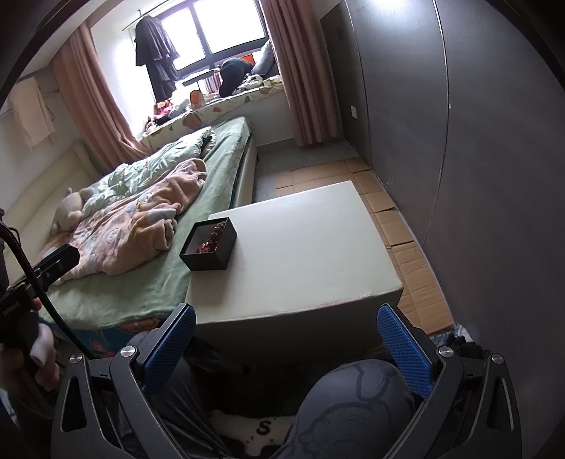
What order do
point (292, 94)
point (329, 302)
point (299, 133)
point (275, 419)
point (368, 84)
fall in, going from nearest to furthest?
point (329, 302) → point (275, 419) → point (368, 84) → point (292, 94) → point (299, 133)

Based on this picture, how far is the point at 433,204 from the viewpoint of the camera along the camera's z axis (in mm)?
687

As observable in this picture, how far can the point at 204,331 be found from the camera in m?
0.421

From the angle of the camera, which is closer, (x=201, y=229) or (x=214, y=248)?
(x=214, y=248)

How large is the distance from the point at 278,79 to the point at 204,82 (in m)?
1.176

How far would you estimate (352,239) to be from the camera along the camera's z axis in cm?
44.4

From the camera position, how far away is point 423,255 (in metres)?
0.842

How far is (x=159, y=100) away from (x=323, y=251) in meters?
2.504

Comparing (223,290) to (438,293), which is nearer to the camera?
(223,290)

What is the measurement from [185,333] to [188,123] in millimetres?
2134

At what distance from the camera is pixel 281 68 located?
128.0 cm

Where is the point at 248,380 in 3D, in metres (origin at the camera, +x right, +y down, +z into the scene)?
(-0.133, 0.484, 0.653)

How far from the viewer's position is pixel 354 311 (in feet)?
1.214

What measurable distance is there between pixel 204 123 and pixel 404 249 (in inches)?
74.44

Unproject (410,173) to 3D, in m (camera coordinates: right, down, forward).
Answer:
(0.557, -0.309, 0.819)

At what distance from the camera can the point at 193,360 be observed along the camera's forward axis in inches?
18.70

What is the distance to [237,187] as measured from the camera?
1.089 metres

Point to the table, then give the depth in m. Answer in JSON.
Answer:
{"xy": [300, 254], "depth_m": 0.455}
